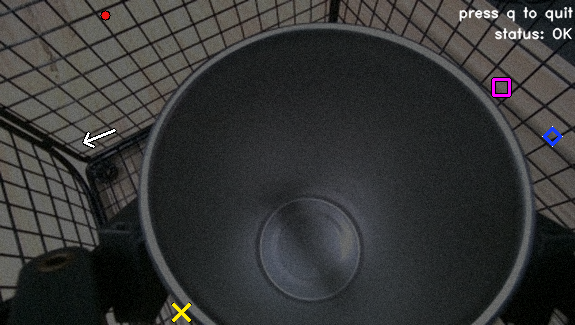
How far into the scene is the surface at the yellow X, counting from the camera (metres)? About 0.163 m from the camera.
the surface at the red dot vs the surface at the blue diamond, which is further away The surface at the red dot is farther.
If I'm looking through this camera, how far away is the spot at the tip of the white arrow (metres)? Depth: 0.209 m.
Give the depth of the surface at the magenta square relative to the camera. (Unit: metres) 0.208 m from the camera.
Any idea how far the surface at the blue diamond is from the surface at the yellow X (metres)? It's about 0.258 m.
